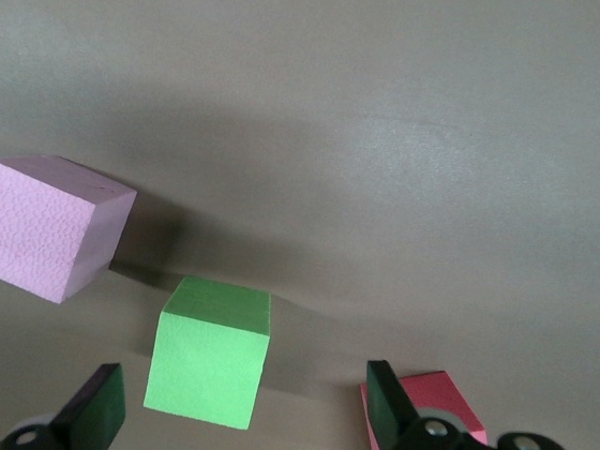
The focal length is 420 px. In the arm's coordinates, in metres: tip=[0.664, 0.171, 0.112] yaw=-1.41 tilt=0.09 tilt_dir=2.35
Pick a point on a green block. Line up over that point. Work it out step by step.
Green block: at (212, 331)
Spot straight below the gripper: (268, 276)
Error right in the image ≈ -0.026 m
Error up in the image ≈ -0.013 m
Image right, in the arm's axes = (cos(yaw), sin(yaw)) = (cos(-1.41), sin(-1.41)) = (0.160, -0.987)
Image up, in the arm's axes = (-sin(yaw), cos(yaw)) = (0.987, 0.160)
Move = error right * image right + error up * image up = -0.026 * (0.160, -0.987) + (-0.013) * (0.987, 0.160) = (-0.017, 0.024) m
Target = tip + move = (0.664, 0.171) + (-0.017, 0.024) = (0.647, 0.195) m
Length of the move = sqrt((-0.017)^2 + 0.024^2) = 0.029 m
Lined up before the move (within 0.02 m)? 0.029 >= 0.02, so no
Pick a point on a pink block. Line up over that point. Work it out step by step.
Pink block: at (48, 219)
Spot straight below the gripper: (268, 276)
Error right in the image ≈ -0.108 m
Error up in the image ≈ 0.051 m
Image right, in the arm's axes = (cos(yaw), sin(yaw)) = (cos(-1.41), sin(-1.41)) = (0.160, -0.987)
Image up, in the arm's axes = (-sin(yaw), cos(yaw)) = (0.987, 0.160)
Move = error right * image right + error up * image up = -0.108 * (0.160, -0.987) + 0.051 * (0.987, 0.160) = (0.033, 0.115) m
Target = tip + move = (0.664, 0.171) + (0.033, 0.115) = (0.697, 0.286) m
Length of the move = sqrt(0.033^2 + 0.115^2) = 0.120 m
Lined up before the move (within 0.02 m)? 0.120 >= 0.02, so no
